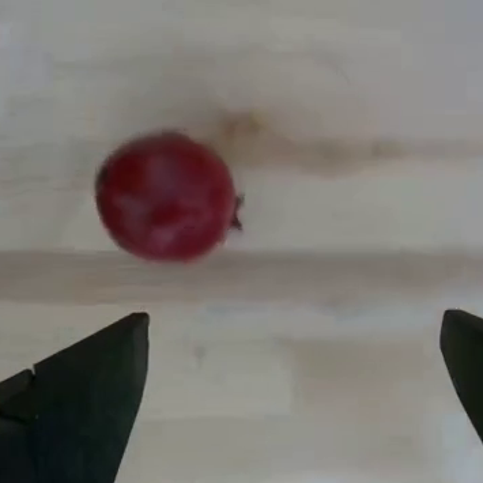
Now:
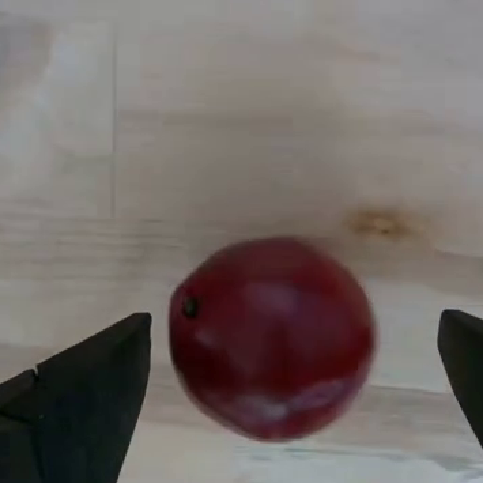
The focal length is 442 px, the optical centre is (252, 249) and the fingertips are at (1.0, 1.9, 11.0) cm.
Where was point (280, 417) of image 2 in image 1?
[169, 241]
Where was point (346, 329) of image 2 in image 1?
[208, 186]
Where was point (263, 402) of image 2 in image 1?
[158, 232]
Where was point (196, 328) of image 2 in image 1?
[112, 192]
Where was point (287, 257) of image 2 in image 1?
[168, 143]
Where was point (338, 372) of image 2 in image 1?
[202, 210]
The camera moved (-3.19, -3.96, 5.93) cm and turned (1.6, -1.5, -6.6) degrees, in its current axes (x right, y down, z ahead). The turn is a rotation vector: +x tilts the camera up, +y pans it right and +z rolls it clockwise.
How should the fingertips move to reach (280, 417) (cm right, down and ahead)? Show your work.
In image 1: (169, 241)
Lens distortion: small
With the camera's turn undone = (169, 241) rotated by (-1.6, 1.5, 6.6) degrees = (182, 245)
Disparity in y = 245 − 417 = -172 px
Pixels from centre = 245 − 249 = -4 px
Depth = (focal length × move down − pixels from centre × move ahead) / disparity = (442 × (-3.96) − (-4) × 5.93) / (-172) = (-1750.32 − (-23.72)) / (-172) = -1726.6 / (-172) = 10.0 cm
Right of the camera = (x − centre x) × depth / focal length = (280 − 252) × 10.0 / 442 = 0.6 cm
Down from the camera = (y − centre y) × depth / focal length = (417 − 249) × 10.0 / 442 = 3.8 cm
From the fingertips = (right, down, depth) − fingertips = (0.6, 3.8, 10.0) − (1.0, 1.9, 11.0) = (-0.4, 1.9, -1.0) cm
Between the fingers? maybe
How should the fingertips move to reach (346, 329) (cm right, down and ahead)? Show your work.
In image 1: (208, 186)
Lens distortion: small
With the camera's turn undone = (208, 186) rotated by (-1.6, 1.5, 6.6) degrees = (227, 195)
Disparity in y = 195 − 329 = -134 px
Pixels from centre = 195 − 249 = -54 px
Depth = (focal length × move down − pixels from centre × move ahead) / disparity = (442 × (-3.96) − (-54) × 5.93) / (-134) = (-1750.32 − (-320.22)) / (-134) = -1430.1 / (-134) = 10.7 cm
Right of the camera = (x − centre x) × depth / focal length = (346 − 252) × 10.7 / 442 = 2.3 cm
Down from the camera = (y − centre y) × depth / focal length = (329 − 249) × 10.7 / 442 = 1.9 cm
From the fingertips = (right, down, depth) − fingertips = (2.3, 1.9, 10.7) − (1.0, 1.9, 11.0) = (1.3, 0.0, -0.3) cm
Between the fingers? yes
